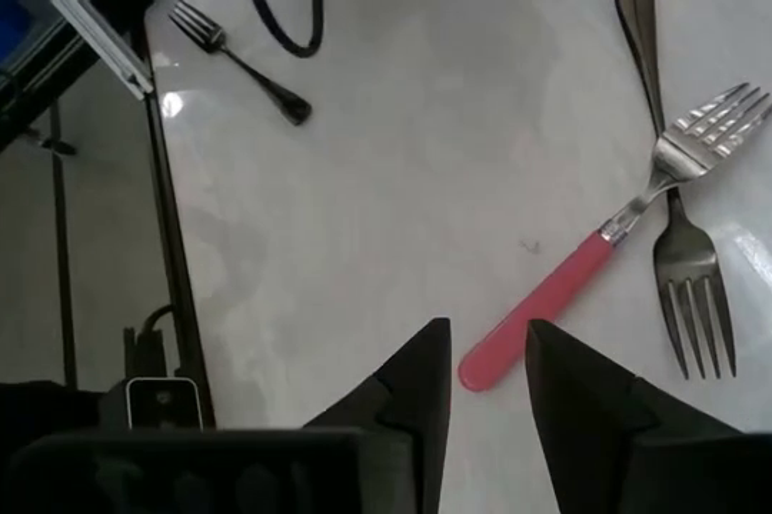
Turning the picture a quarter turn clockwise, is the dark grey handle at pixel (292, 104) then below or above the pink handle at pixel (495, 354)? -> above
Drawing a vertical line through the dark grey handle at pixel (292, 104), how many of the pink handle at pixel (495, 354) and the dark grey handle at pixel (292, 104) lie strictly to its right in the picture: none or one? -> one
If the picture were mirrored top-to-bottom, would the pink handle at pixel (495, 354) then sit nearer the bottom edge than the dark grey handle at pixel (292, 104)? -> no
